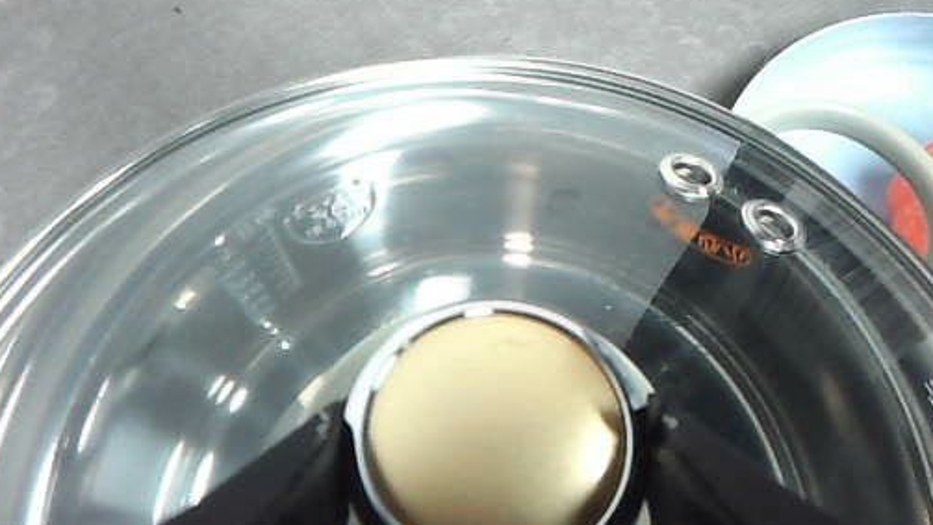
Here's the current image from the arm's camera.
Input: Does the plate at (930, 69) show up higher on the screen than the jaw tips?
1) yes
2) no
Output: 1)
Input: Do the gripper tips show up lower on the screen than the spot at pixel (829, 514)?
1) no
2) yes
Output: 1)
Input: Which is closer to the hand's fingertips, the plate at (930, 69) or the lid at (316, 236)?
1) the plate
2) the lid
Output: 2)
